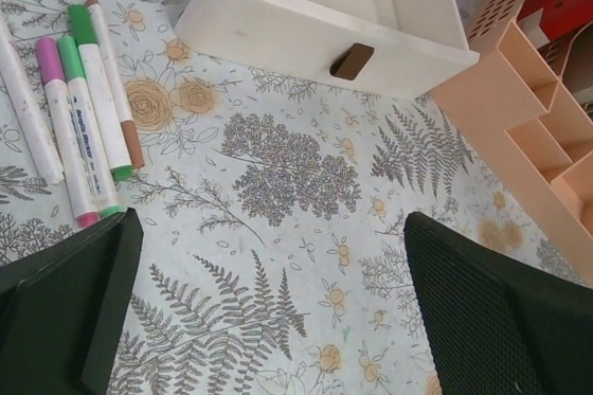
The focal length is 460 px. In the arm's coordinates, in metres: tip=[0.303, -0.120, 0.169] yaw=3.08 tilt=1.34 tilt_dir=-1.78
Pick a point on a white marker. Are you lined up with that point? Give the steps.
White marker: pixel (20, 91)
Spot straight below the gripper: (137, 283)
Error right in the picture ≈ -0.085 m
Error up in the picture ≈ 0.101 m
Picture right, in the arm's axes = (cos(yaw), sin(yaw)) = (cos(3.08), sin(3.08)) = (-0.998, 0.062)
Picture up, in the arm's axes = (-sin(yaw), cos(yaw)) = (-0.062, -0.998)
Move = error right * picture right + error up * picture up = -0.085 * (-0.998, 0.062) + 0.101 * (-0.062, -0.998) = (0.079, -0.106) m
Target = tip + move = (0.303, -0.120) + (0.079, -0.106) = (0.382, -0.226) m
Length of the move = sqrt(0.079^2 + (-0.106)^2) = 0.132 m
Lined up (within 0.02 m)? 0.132 >= 0.02, so no
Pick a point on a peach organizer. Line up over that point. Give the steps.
Peach organizer: pixel (506, 101)
Spot straight below the gripper: (137, 283)
Error right in the picture ≈ 0.319 m
Error up in the picture ≈ 0.191 m
Picture right, in the arm's axes = (cos(yaw), sin(yaw)) = (cos(3.08), sin(3.08)) = (-0.998, 0.062)
Picture up, in the arm's axes = (-sin(yaw), cos(yaw)) = (-0.062, -0.998)
Move = error right * picture right + error up * picture up = 0.319 * (-0.998, 0.062) + 0.191 * (-0.062, -0.998) = (-0.330, -0.171) m
Target = tip + move = (0.303, -0.120) + (-0.330, -0.171) = (-0.027, -0.291) m
Length of the move = sqrt((-0.330)^2 + (-0.171)^2) = 0.372 m
Lined up before moving (within 0.02 m)? 0.372 >= 0.02, so no
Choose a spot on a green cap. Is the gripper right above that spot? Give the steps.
Green cap: pixel (78, 14)
Spot straight below the gripper: (137, 283)
Error right in the picture ≈ -0.064 m
Error up in the picture ≈ 0.166 m
Picture right, in the arm's axes = (cos(yaw), sin(yaw)) = (cos(3.08), sin(3.08)) = (-0.998, 0.062)
Picture up, in the arm's axes = (-sin(yaw), cos(yaw)) = (-0.062, -0.998)
Move = error right * picture right + error up * picture up = -0.064 * (-0.998, 0.062) + 0.166 * (-0.062, -0.998) = (0.054, -0.170) m
Target = tip + move = (0.303, -0.120) + (0.054, -0.170) = (0.357, -0.290) m
Length of the move = sqrt(0.054^2 + (-0.170)^2) = 0.178 m
Lined up (within 0.02 m)? 0.178 >= 0.02, so no
